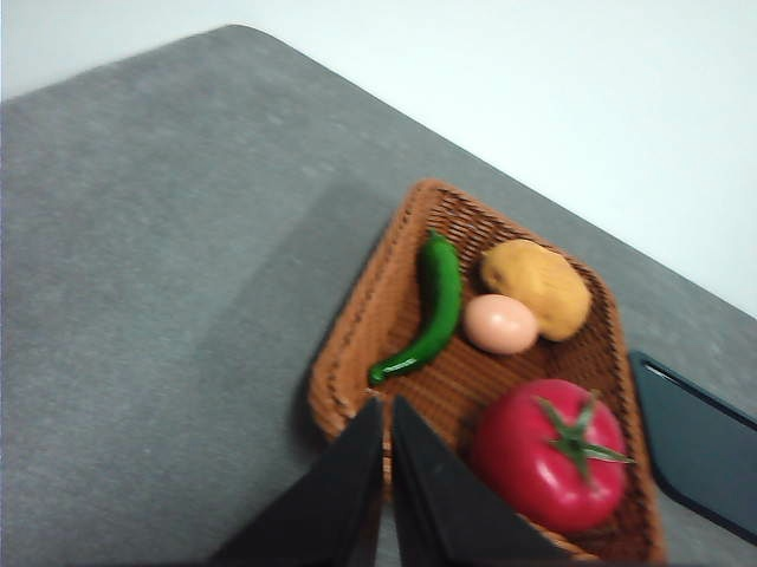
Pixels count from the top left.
**Does the tomato at 561,483 lie farther from the camera than the yellow fruit at 522,271, or closer to it?**
closer

**If the green pepper were pushed to the tomato at 561,483, would it move closer to the viewer or farther from the viewer?**
closer

**Horizontal direction for moving the green pepper to the tomato at 561,483? (left/right)**
right

